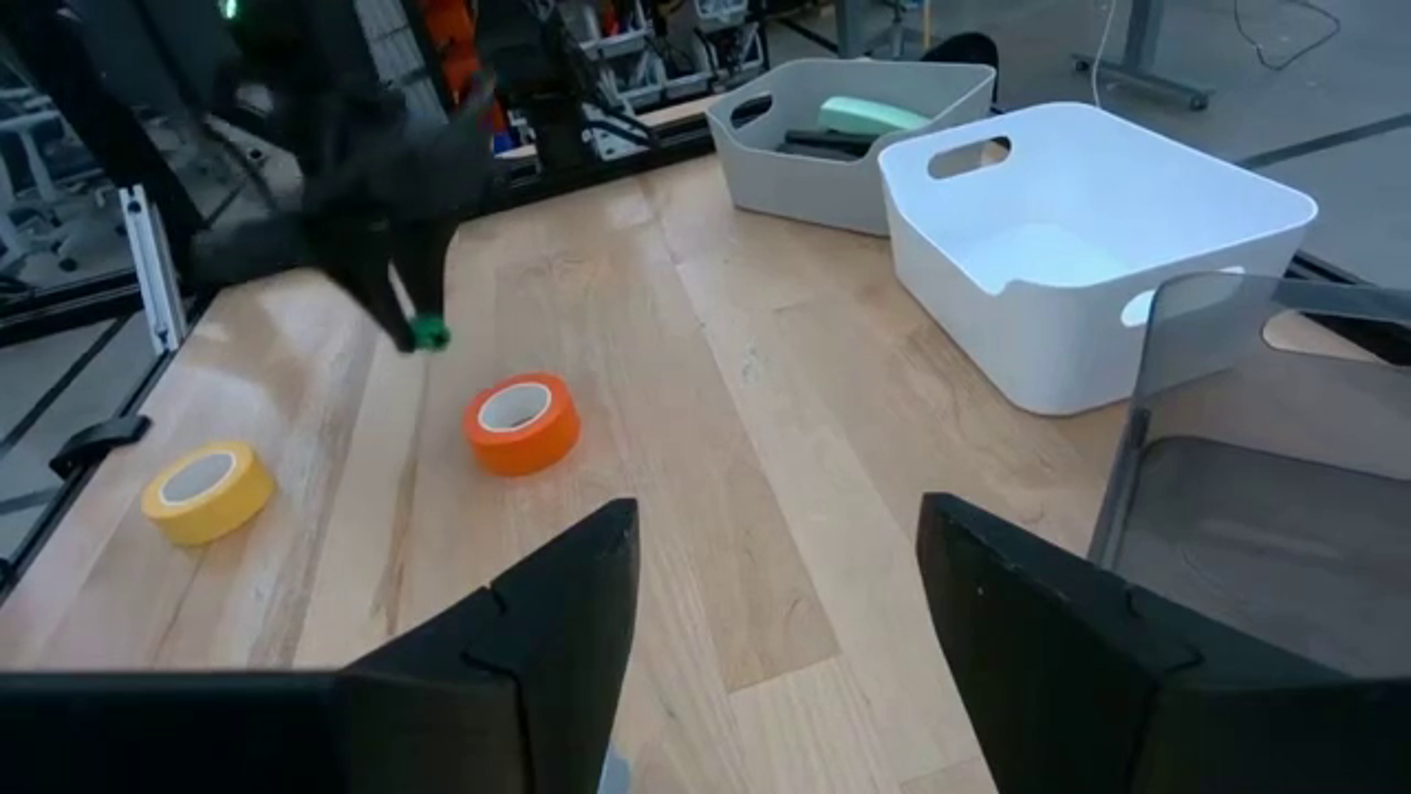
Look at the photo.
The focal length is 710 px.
Operator: Seen from the camera, does reaching the orange tape roll seen at (521,415) from its left put the hand between the yellow roll seen at (212,488) and the orange tape roll seen at (521,415)?
A: no
B: yes
Robot: B
Operator: Is the yellow roll seen at (212,488) lost if only the right half of the frame is kept?
A: no
B: yes
Robot: B
